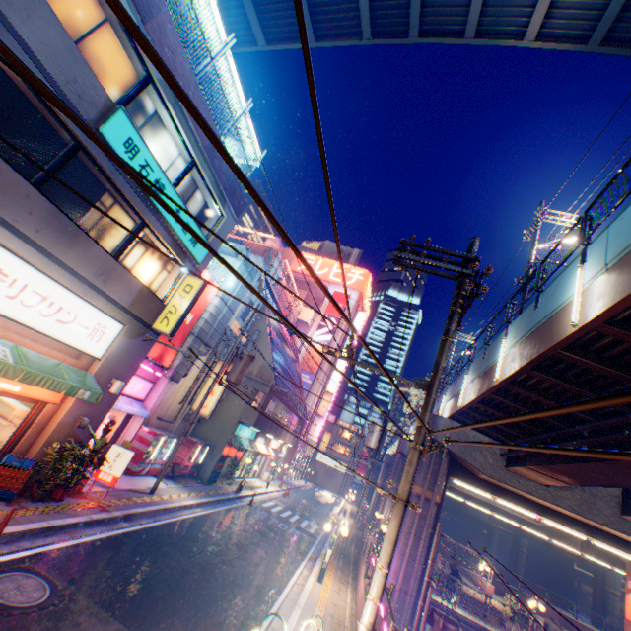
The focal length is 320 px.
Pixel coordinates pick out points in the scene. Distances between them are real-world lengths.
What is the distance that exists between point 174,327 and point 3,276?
5.00 metres

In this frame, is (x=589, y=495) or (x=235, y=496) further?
(x=235, y=496)

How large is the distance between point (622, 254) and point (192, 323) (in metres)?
16.3

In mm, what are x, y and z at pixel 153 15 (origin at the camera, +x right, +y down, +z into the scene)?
(-4277, -7917, 8320)

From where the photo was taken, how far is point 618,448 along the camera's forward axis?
392 inches

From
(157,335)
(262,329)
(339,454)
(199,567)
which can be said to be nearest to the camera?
(199,567)

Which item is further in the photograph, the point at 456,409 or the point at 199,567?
the point at 456,409

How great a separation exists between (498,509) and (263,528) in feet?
79.0

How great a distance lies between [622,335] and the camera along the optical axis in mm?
7227

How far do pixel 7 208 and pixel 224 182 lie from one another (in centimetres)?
741

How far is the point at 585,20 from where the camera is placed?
1382cm

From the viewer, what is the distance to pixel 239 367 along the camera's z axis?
15438mm

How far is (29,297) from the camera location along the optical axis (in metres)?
7.83

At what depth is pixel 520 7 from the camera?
46.7ft

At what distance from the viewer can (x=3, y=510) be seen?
7758mm

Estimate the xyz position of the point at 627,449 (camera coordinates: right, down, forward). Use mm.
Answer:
(9489, 4062, 9594)

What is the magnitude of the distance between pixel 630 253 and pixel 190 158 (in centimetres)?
1282

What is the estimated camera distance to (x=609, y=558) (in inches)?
1053

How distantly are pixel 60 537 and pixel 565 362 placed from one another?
1485 centimetres

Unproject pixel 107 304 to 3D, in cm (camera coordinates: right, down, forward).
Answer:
(-642, -35, 976)

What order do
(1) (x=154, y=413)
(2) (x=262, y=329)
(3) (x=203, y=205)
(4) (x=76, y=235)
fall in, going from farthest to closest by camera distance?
(2) (x=262, y=329) > (1) (x=154, y=413) > (3) (x=203, y=205) > (4) (x=76, y=235)

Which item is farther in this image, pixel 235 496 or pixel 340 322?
pixel 340 322

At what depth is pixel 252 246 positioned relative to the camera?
105ft
